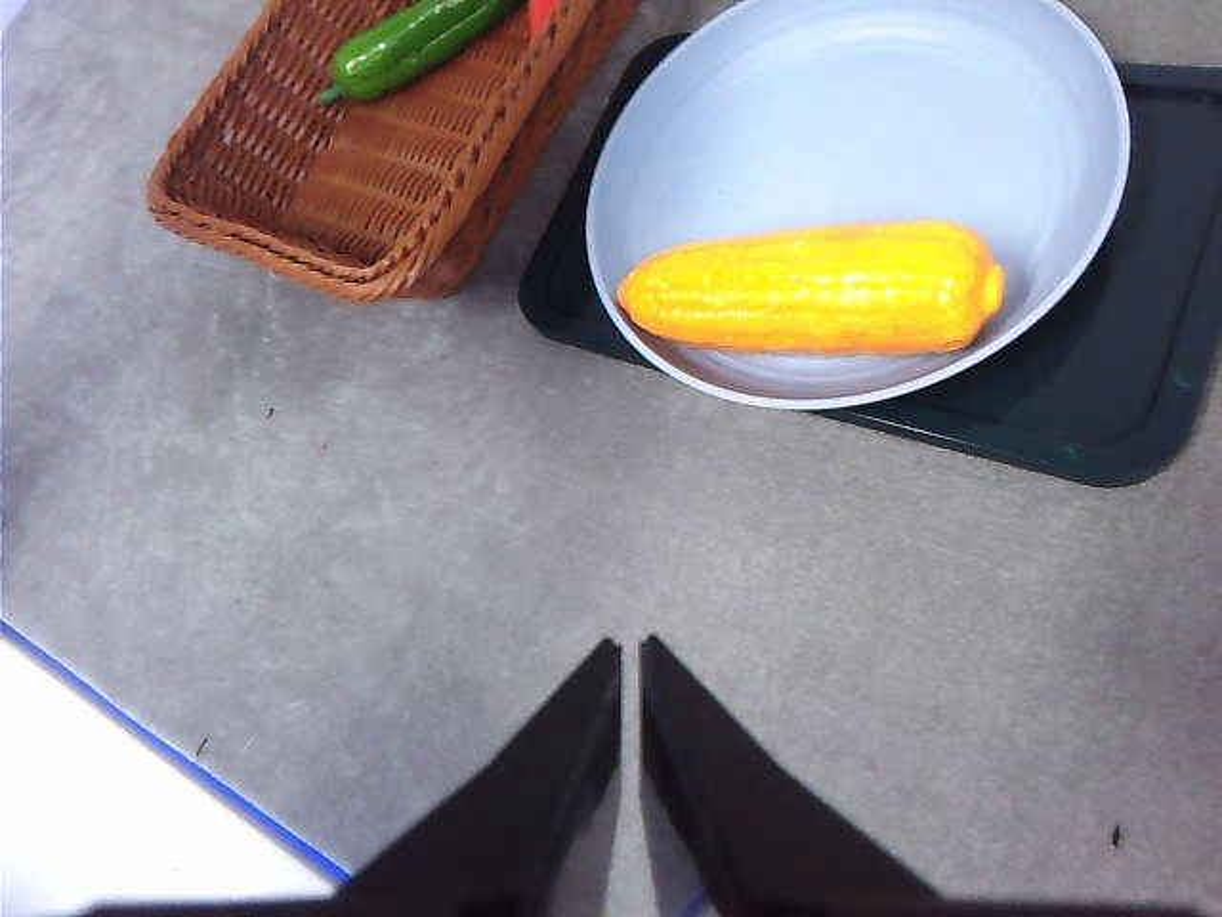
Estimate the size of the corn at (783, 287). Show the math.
True size ~ 13.7 cm
Edge pixels: (619, 287), (1003, 287)
Apparent size = 1003 - 619 = 384 px
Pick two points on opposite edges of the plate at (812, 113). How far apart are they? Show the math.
True size ~ 19.7 cm
Edge pixels: (589, 204), (1117, 204)
Apparent size = 1117 - 589 = 528 px
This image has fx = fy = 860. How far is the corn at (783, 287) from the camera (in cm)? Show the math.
Distance from the camera = focal length * true size / apparent size = 860 * 13.7 / 384 = 30.7 cm
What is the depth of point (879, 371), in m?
0.312
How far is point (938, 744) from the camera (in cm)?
27.3
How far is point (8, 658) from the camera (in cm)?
43.5
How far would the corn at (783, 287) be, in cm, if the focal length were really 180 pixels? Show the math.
Distance from the camera = focal length * true size / apparent size = 180 * 13.7 / 384 = 6.4 cm
